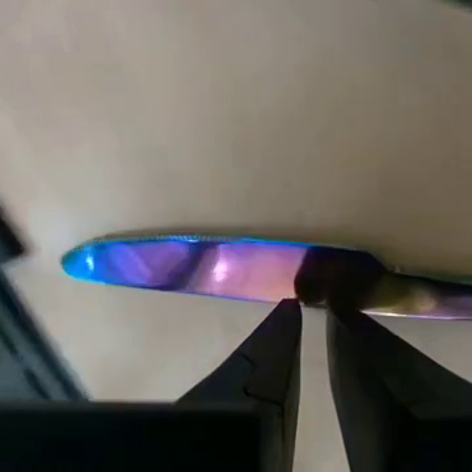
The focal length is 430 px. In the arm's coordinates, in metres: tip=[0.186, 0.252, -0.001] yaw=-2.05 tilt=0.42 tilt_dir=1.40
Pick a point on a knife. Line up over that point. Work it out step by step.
Knife: at (232, 269)
Going straight down, the gripper lands at: (322, 297)
Gap right in the picture ≈ -0.024 m
Gap up in the picture ≈ 0.005 m
Picture right, in the arm's axes = (cos(yaw), sin(yaw)) = (cos(-2.05), sin(-2.05)) = (-0.461, -0.887)
Picture up, in the arm's axes = (-sin(yaw), cos(yaw)) = (0.887, -0.461)
Move = gap right · picture right + gap up · picture up = -0.024 · (-0.461, -0.887) + 0.005 · (0.887, -0.461) = (0.015, 0.019) m
Goal = tip + move = (0.186, 0.252) + (0.015, 0.019) = (0.201, 0.271) m
Length of the move = √(0.015² + 0.019²) = 0.024 m
Lined up already (within 0.02 m)? 0.024 ≥ 0.02, so no
